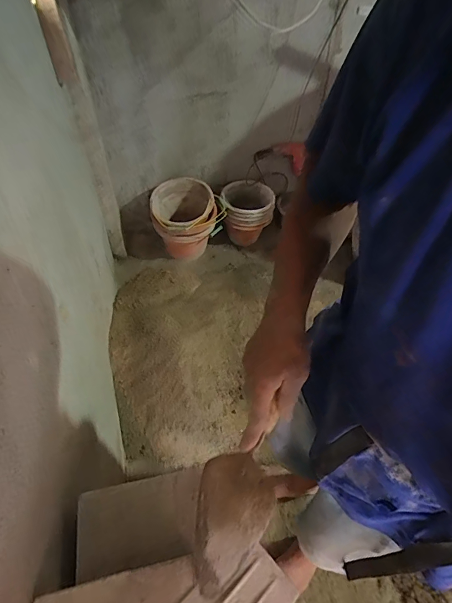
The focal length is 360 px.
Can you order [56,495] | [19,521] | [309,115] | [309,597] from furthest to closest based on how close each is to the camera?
[309,115], [309,597], [56,495], [19,521]

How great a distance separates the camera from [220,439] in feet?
3.857

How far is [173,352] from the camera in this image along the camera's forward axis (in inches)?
47.47

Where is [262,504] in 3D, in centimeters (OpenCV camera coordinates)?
(4.2, 23.3, 40.9)

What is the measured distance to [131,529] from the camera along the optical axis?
1.776 ft

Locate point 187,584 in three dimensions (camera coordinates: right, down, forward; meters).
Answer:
(-0.046, 0.338, 0.426)

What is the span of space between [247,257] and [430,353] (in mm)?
1593

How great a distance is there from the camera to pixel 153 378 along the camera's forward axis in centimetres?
120.1

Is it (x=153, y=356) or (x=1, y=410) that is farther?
(x=153, y=356)

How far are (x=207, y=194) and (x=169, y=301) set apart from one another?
1.954 feet

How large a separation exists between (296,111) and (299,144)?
0.148 metres

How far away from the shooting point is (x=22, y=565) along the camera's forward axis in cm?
40.9

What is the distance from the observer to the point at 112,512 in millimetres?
549

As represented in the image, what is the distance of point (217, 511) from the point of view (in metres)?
0.428

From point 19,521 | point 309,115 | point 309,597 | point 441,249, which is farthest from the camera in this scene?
point 309,115

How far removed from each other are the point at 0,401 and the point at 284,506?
98.8 centimetres

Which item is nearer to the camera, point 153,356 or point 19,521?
point 19,521

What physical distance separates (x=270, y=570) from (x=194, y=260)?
4.599 feet

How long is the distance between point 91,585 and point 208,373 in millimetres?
844

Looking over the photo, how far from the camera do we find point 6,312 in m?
0.475

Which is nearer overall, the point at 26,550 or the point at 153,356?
the point at 26,550

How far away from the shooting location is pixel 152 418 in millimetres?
1181

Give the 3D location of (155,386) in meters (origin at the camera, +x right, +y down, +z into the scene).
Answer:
(-0.236, 0.287, 1.199)
